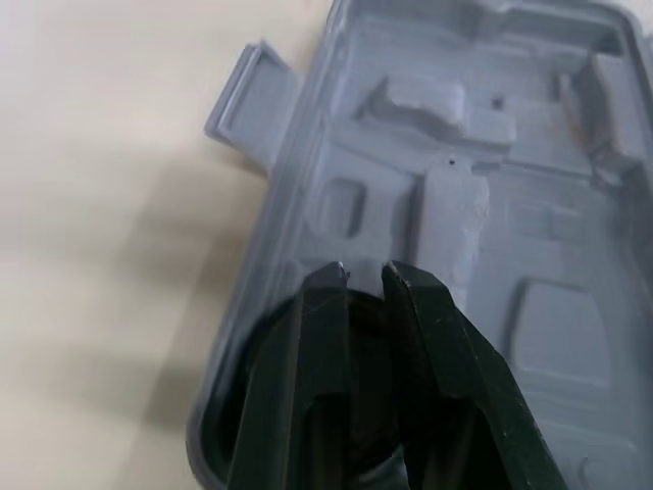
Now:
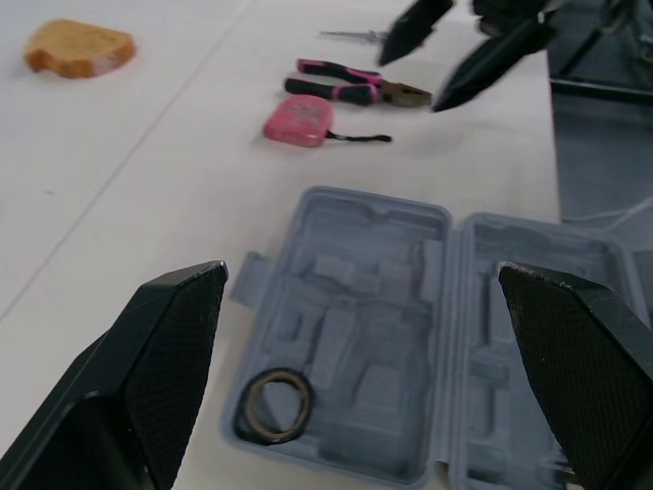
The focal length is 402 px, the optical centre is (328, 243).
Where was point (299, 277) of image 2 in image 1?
[351, 117]
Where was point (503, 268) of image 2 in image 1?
on the gripper
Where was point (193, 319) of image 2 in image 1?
on the gripper
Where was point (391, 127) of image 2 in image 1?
out of view
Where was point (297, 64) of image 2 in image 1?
out of view
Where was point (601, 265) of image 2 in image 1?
out of view
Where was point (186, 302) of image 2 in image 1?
on the gripper
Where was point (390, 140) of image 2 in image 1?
out of view
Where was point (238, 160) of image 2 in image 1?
out of view
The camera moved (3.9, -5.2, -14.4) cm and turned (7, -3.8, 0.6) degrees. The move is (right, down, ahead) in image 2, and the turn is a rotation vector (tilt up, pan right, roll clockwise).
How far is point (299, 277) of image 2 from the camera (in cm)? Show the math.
Match in image 1: (351, 117)
Lens distortion: small
Without the rotation = (351, 117) rotated by (-7, 3.8, -0.6) degrees = (376, 168)
Parallax in y = 168 - 277 = -109 px
Pixels from centre = 168 - 243 = -75 px
Depth = (focal length * move down - pixels from centre * move ahead) / parallax = (402 * (-5.2) - (-75) * (-14.4)) / (-109) = (-2090.4 - 1080) / (-109) = -3170.4 / (-109) = 29.1 cm
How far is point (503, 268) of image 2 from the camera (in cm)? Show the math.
Match in image 1: it moves with the camera, so can't triangulate
Estimated depth: about 10.3 cm
